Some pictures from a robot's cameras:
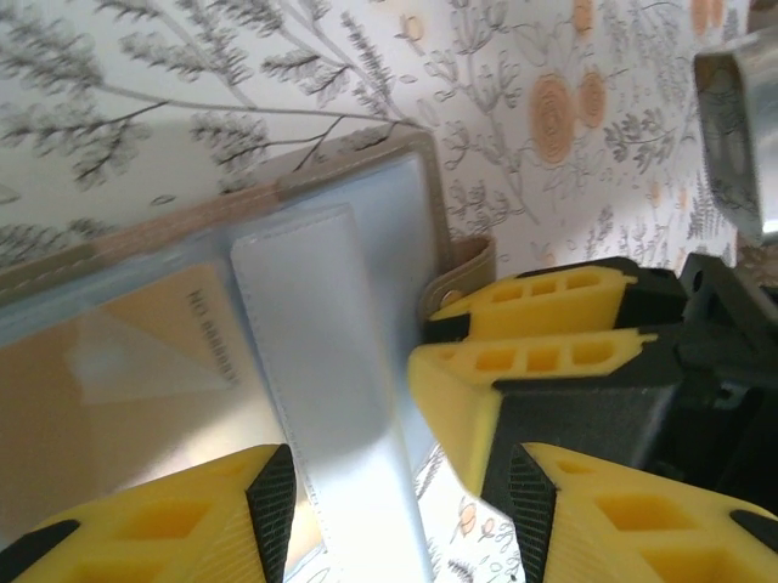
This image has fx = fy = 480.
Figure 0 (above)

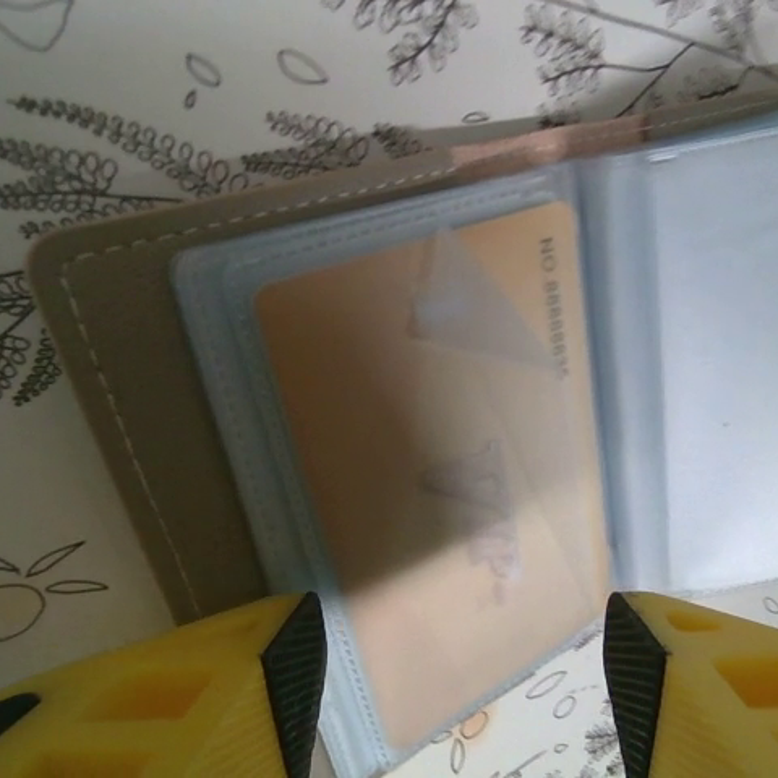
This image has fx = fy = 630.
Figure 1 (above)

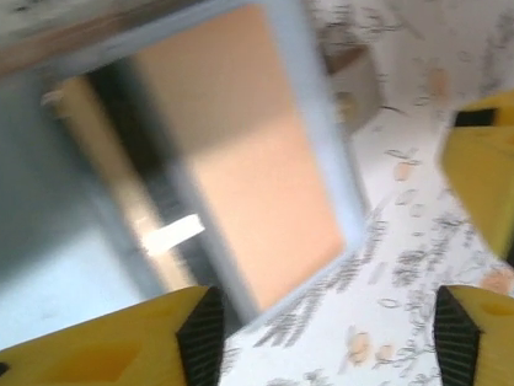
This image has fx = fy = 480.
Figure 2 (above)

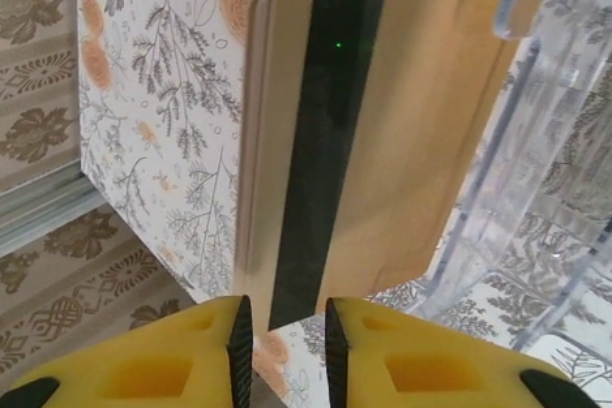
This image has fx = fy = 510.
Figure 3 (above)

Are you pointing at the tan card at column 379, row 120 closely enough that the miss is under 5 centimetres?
Yes.
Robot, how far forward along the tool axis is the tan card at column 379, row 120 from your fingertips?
~1.6 centimetres.
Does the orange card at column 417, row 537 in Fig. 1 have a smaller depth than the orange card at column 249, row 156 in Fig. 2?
Yes.
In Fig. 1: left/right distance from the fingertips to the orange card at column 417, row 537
Left by 0.8 centimetres.
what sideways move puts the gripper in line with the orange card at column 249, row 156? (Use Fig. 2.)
Left by 2.2 centimetres.
